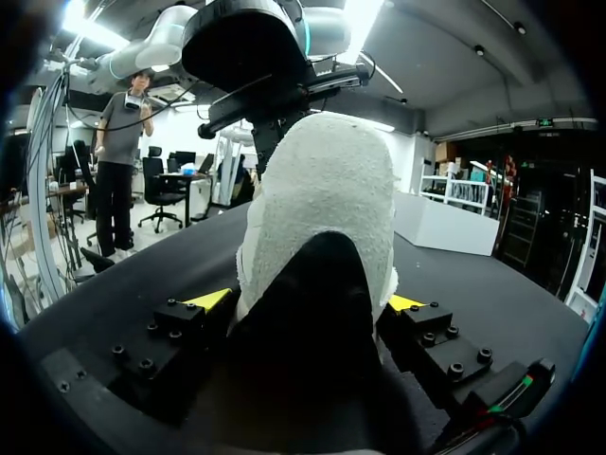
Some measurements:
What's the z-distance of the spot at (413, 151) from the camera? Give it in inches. Approximately 168.8 inches.
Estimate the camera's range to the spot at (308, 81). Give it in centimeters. Approximately 12.1 centimeters.
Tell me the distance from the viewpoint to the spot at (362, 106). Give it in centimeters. Approximately 413.2 centimeters.
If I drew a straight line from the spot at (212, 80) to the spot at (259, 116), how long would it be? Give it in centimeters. Approximately 4.8 centimeters.
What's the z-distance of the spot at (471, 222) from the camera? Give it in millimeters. Approximately 348 millimeters.
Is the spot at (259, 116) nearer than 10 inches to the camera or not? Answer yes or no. Yes.
